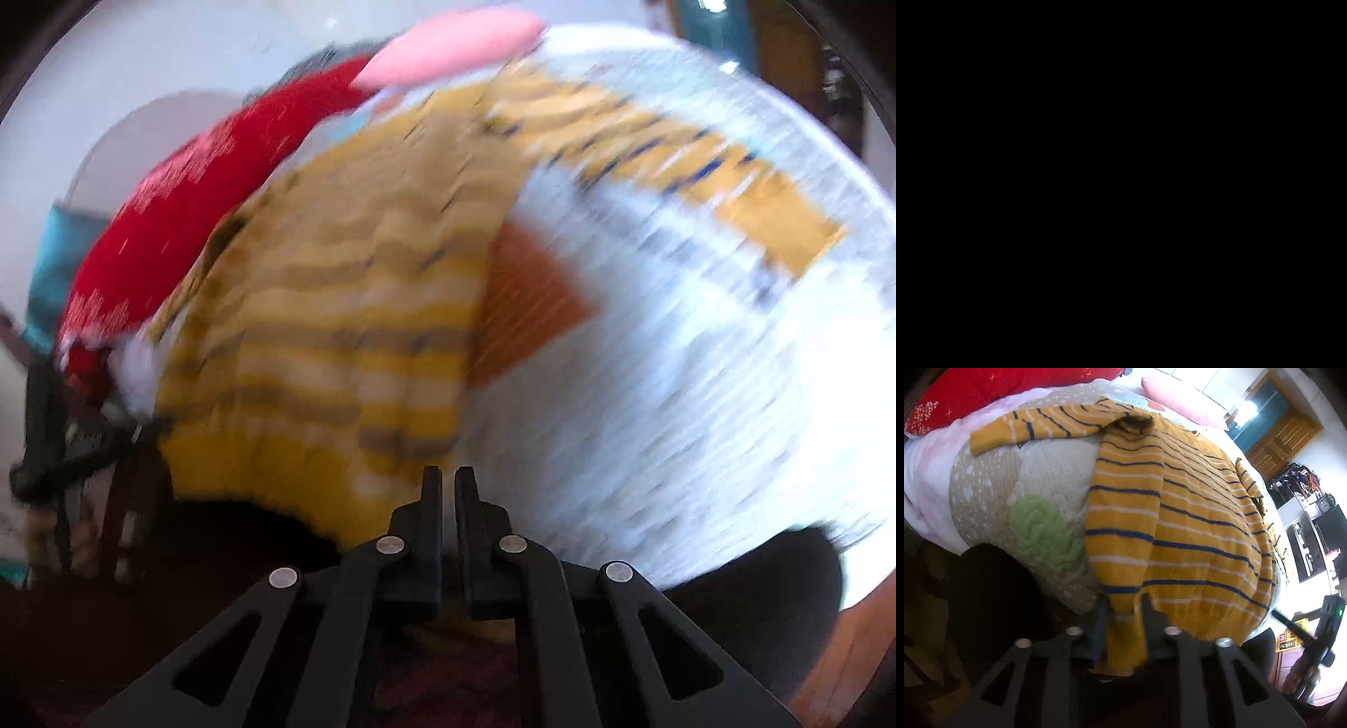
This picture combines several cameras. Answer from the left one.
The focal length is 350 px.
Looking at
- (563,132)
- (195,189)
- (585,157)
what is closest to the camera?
(585,157)

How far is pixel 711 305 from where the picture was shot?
0.302ft

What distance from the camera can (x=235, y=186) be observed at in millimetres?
535

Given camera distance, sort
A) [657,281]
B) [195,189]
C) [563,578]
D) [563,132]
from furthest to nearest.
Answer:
[195,189] > [563,132] > [657,281] > [563,578]

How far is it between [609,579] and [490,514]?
0.126 feet

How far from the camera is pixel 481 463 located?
0.123m

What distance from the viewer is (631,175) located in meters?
0.131

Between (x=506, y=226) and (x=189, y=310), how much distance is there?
33.5 centimetres

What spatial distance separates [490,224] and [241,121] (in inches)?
30.11

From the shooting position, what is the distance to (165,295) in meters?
0.533

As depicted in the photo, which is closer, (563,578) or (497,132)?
(563,578)

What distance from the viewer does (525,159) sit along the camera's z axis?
17.4 centimetres

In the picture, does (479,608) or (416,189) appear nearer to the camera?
(479,608)

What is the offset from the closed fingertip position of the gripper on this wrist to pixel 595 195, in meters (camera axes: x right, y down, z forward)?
(0.070, -0.125, 0.003)

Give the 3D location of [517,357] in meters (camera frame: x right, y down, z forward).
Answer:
(0.028, -0.010, 0.127)

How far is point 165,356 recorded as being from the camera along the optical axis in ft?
0.992

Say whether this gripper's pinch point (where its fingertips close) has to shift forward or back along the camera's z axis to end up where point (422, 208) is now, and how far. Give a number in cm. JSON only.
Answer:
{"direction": "forward", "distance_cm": 5.7}

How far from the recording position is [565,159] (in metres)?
0.159

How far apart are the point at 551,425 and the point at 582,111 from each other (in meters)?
0.255

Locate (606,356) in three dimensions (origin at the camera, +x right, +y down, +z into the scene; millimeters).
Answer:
(57, -10, 111)

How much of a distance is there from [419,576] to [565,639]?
0.113 feet

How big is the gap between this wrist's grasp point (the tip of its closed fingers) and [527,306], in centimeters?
7.4

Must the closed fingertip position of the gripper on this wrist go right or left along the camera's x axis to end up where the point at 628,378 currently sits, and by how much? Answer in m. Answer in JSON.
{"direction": "right", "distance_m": 0.063}

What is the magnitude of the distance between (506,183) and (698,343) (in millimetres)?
132

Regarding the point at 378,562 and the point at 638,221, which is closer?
the point at 378,562

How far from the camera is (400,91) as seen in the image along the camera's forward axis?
53.9 centimetres

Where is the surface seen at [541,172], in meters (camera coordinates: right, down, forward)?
(0.055, -0.119, 0.160)
